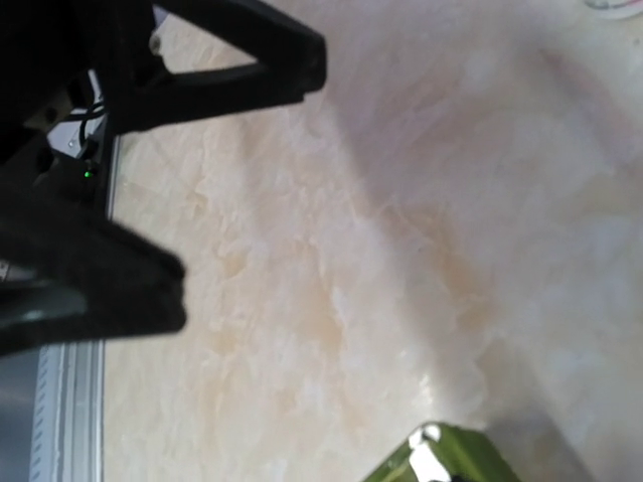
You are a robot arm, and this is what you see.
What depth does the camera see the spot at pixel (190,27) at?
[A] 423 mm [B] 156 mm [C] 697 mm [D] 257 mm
A
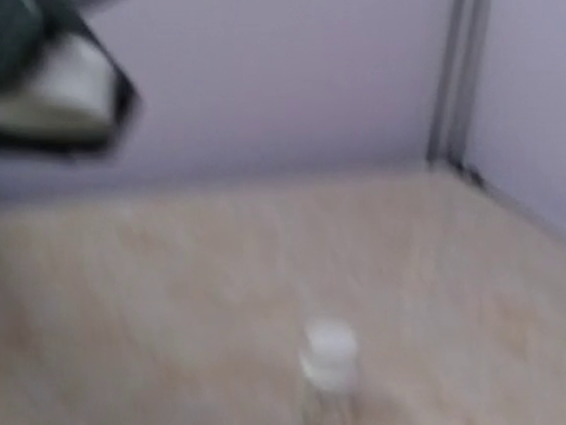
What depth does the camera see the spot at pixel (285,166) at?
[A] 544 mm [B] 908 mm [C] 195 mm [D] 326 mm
B
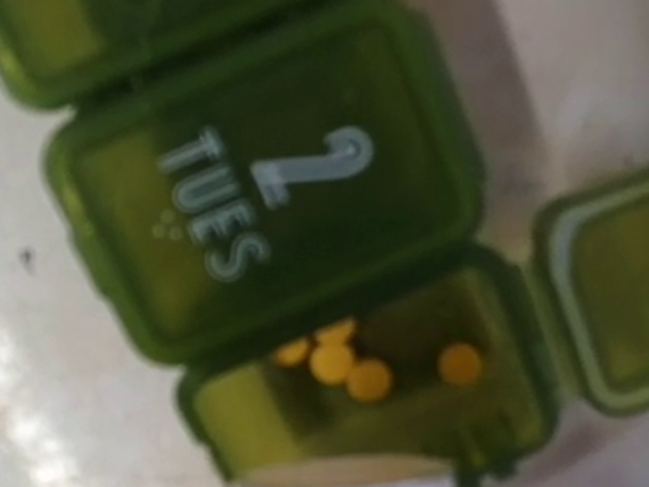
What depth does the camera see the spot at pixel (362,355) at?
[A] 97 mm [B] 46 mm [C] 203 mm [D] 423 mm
A
